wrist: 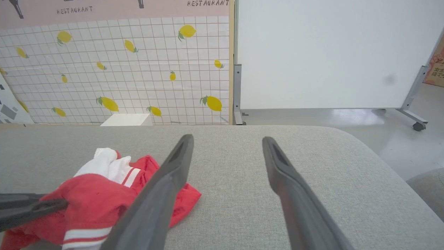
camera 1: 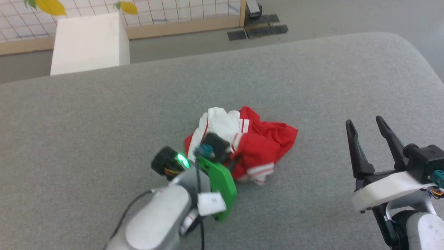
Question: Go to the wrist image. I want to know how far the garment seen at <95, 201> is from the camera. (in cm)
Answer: The garment seen at <95, 201> sits about 17.5cm away.

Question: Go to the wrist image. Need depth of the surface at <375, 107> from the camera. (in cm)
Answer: Maybe 117.6cm.

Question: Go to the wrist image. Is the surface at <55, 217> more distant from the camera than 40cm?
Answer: No.

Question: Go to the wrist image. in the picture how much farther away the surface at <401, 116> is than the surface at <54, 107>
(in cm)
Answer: Roughly 19.9cm farther from the camera.

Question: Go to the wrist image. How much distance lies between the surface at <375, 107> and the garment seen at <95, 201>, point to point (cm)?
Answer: About 157.5cm apart.

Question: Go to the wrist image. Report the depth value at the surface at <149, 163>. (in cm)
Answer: Depth: 28.5cm.

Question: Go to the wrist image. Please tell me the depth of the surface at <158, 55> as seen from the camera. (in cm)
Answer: Roughly 83.5cm from the viewpoint.

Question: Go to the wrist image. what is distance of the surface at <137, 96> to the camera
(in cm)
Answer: 95.5cm, roughly.

